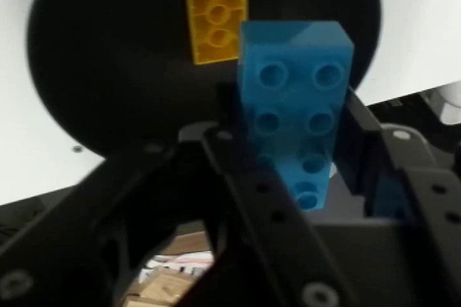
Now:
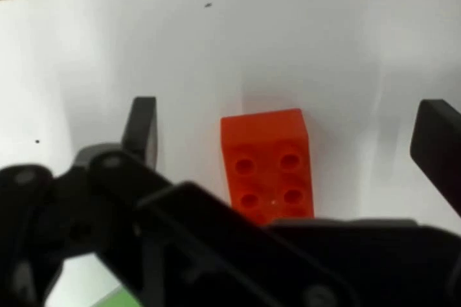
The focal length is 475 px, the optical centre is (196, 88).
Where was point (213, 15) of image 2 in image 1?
out of view
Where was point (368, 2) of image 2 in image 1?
out of view
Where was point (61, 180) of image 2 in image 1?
on the gripper
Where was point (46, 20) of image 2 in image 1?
out of view
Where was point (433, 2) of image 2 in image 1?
out of view
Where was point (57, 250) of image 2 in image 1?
on the gripper
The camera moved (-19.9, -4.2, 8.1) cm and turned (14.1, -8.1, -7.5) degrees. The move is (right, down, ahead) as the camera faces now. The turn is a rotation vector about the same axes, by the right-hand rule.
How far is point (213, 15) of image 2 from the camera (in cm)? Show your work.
In image 1: out of view, so can't triangulate
Depth ≈ 17.3 cm
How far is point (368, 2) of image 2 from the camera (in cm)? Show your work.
In image 1: out of view, so can't triangulate
Depth ≈ 16.9 cm
